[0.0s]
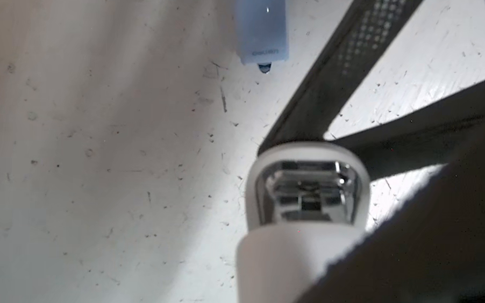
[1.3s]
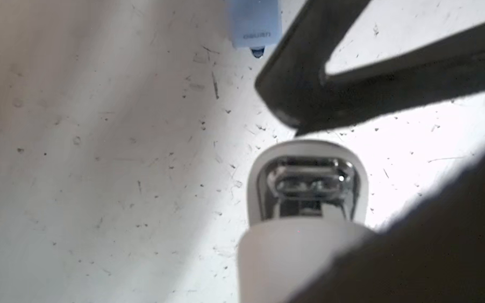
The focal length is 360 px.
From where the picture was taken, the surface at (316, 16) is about 7.3 cm away.
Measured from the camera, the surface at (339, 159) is 7.7 cm away.
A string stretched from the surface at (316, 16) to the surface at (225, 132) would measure 10.9 cm.
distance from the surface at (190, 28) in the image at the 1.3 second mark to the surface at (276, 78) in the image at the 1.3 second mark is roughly 10.4 cm
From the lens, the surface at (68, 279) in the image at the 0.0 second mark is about 19.4 cm away.
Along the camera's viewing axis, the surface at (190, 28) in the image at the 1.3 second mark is 17.3 cm out.
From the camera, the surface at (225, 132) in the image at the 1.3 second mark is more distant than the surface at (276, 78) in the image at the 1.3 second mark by 9.7 cm.
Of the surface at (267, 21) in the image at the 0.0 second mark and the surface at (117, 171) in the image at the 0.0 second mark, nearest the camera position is the surface at (267, 21) in the image at the 0.0 second mark.
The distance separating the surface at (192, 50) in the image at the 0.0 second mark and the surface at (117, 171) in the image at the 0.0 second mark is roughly 6.5 cm.
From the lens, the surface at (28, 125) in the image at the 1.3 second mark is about 18.2 cm away.
